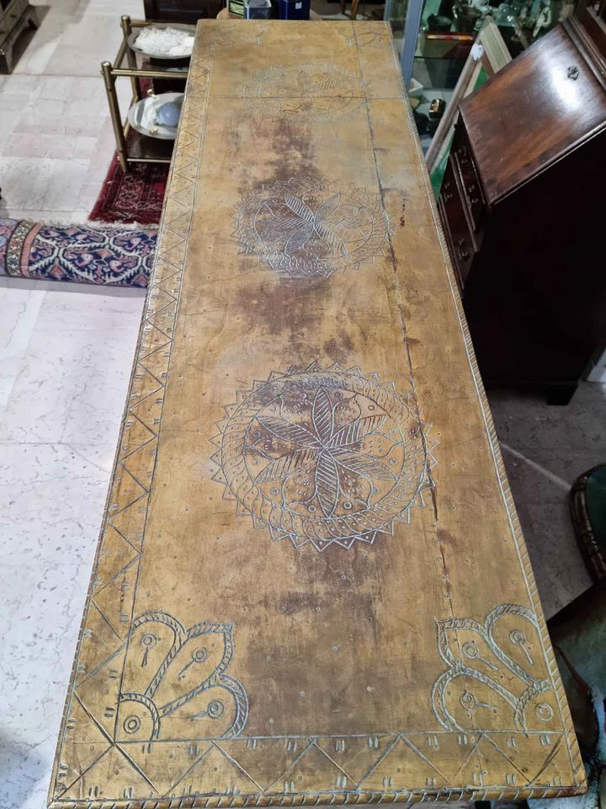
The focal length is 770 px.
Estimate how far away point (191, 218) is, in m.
1.555
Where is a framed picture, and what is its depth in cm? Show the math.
Position in the image: (465, 85)
Edges: (436, 198), (496, 25)
Size in pixels = sqrt((496 - 436)**2 + (198 - 25)**2) = 183 px
Real size ~ 50.6 cm
Depth = focal length * real size / size in pixels = 770 * 50.6 / 183 = 212.9 cm
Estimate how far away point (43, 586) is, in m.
1.622
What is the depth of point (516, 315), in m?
1.735
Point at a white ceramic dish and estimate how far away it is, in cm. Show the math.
Position in the image: (160, 52)
Edges: (129, 46), (194, 35)
Size in pixels = sqrt((194 - 129)**2 + (46 - 35)**2) = 66 px
Real size ~ 21.4 cm
Depth = focal length * real size / size in pixels = 770 * 21.4 / 66 = 249.7 cm
